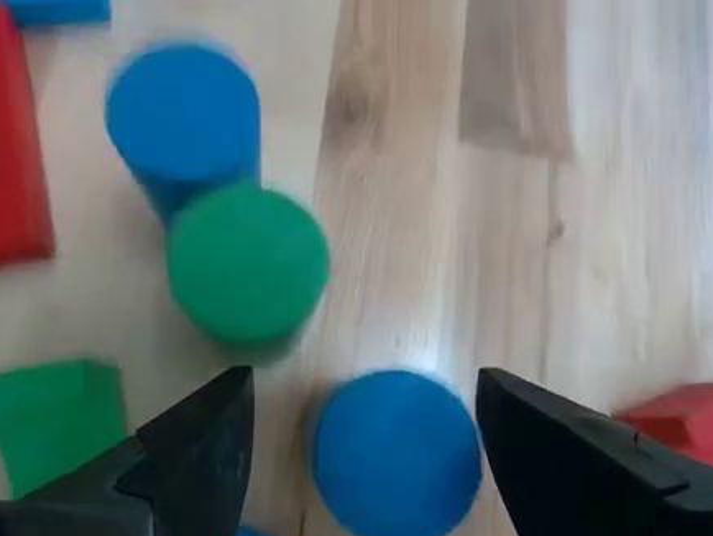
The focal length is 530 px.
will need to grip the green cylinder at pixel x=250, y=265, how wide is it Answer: ~3.1 cm
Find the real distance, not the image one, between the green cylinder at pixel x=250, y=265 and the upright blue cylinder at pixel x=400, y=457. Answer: ~4.4 cm
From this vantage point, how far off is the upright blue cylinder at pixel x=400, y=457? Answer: ~9.2 cm
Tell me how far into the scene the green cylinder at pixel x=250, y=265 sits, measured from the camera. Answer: ~9.9 cm
